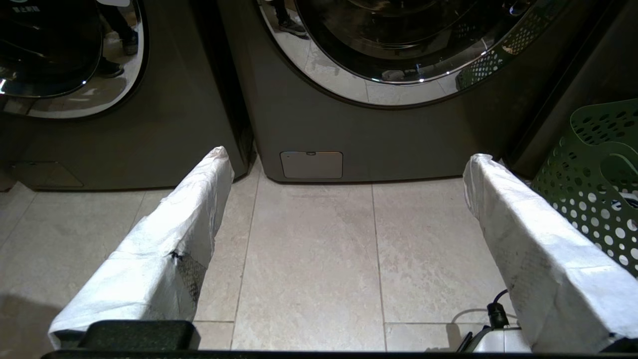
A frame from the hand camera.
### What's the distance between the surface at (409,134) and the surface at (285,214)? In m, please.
0.383 meters

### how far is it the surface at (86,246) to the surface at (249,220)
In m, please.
0.426 meters

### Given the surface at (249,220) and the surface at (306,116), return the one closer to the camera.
the surface at (306,116)

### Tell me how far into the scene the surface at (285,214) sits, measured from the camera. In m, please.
0.878 meters

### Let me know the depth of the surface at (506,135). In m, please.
0.800 meters

